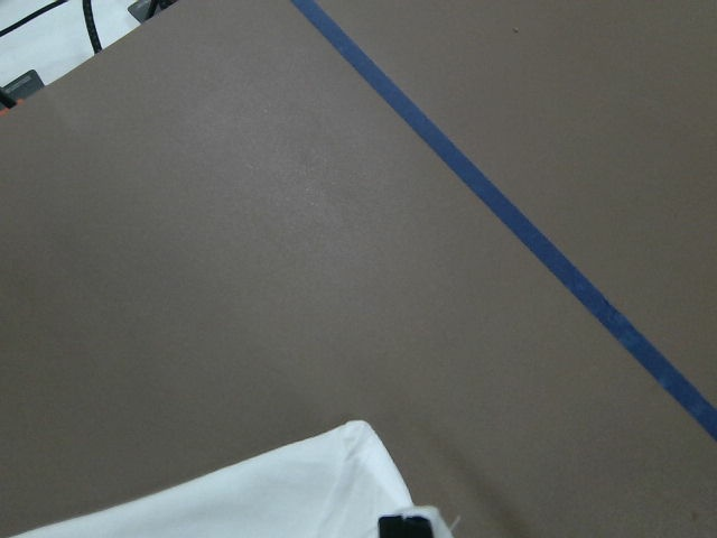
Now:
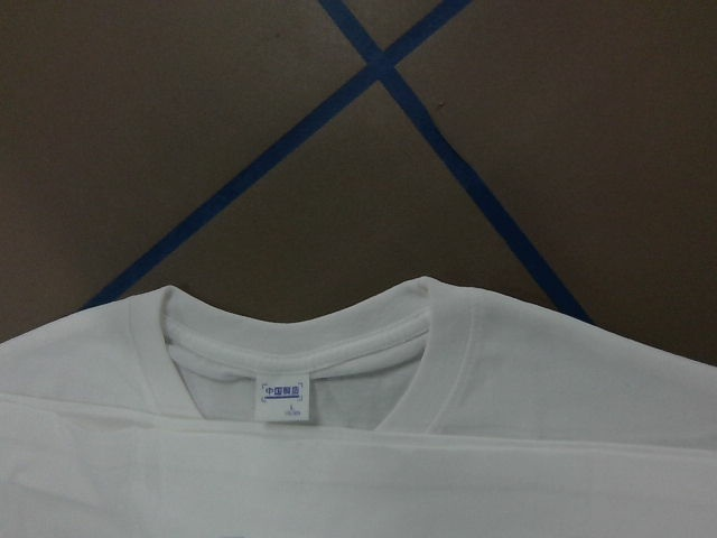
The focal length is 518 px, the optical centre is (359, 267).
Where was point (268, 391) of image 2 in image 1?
out of view
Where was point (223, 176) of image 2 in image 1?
out of view
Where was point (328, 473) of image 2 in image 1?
out of view
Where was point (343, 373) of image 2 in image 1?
out of view
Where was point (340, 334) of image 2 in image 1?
out of view
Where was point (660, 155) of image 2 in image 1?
out of view
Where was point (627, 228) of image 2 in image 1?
out of view
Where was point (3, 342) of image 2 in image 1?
out of view
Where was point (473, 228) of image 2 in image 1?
out of view
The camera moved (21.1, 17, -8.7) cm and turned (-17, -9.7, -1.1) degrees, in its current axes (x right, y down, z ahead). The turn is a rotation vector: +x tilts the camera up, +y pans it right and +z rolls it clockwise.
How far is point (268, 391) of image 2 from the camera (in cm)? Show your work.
In image 1: out of view, so can't triangulate
Estimated depth ≈ 27.9 cm
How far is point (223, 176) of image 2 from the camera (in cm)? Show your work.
In image 1: out of view, so can't triangulate
Estimated depth ≈ 29.2 cm
